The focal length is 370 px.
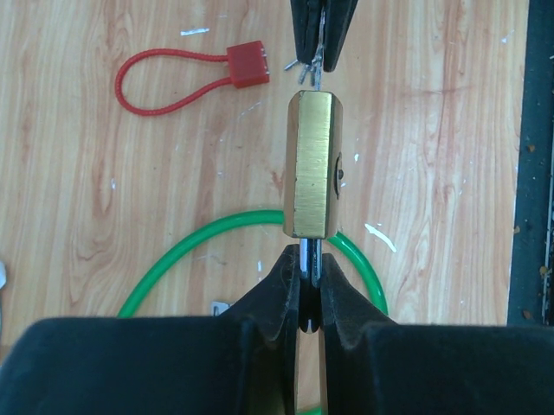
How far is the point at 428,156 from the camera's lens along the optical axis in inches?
12.18

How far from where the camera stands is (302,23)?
10.9cm

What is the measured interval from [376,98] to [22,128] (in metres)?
0.33

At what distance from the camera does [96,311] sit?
34.3 cm

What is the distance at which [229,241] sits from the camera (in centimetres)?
33.0

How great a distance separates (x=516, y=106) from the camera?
0.987 ft

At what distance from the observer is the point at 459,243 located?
30.1cm

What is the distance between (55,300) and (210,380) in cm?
37.6

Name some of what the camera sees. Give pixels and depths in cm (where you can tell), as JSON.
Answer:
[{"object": "brass padlock", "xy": [313, 165], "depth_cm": 9.7}, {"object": "red cable lock", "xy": [190, 73]}]

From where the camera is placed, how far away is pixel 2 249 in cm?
36.0

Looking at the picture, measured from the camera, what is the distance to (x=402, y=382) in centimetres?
3.1

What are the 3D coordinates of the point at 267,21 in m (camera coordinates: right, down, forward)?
(-0.007, -0.168, 0.339)

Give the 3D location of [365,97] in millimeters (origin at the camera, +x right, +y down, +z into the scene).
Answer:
(78, -96, 321)

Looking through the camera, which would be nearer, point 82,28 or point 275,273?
point 275,273

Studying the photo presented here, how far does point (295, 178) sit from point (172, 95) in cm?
28.4

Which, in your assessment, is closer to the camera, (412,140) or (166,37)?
(412,140)

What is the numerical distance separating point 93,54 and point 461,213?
0.36 meters

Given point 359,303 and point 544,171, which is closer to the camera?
point 359,303
